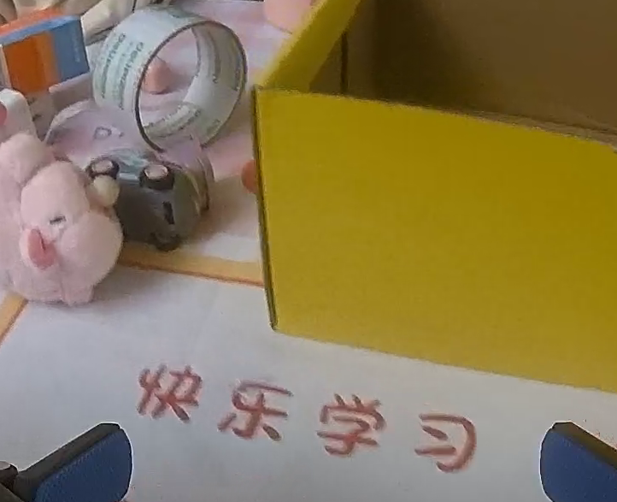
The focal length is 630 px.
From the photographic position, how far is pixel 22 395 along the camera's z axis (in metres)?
0.25

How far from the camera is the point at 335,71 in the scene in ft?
0.92

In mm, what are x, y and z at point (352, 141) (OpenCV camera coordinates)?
(14, -35, 201)

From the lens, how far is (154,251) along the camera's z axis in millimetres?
320

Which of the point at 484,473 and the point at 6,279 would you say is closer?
the point at 484,473

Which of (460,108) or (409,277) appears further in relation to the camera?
(460,108)

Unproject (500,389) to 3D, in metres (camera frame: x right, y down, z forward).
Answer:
(0.080, 0.057, 0.254)

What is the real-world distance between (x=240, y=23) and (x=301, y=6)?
0.07 metres

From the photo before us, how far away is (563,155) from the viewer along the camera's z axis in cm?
18.1

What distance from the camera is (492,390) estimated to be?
254 mm

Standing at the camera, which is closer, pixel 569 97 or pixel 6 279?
pixel 6 279

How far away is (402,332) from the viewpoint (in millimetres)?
256

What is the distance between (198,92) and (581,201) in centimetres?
25.9

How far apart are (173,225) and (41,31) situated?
0.18m

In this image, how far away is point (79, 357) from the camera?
0.27 m

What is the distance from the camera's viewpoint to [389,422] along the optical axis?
9.63 inches

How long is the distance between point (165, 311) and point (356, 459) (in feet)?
0.37
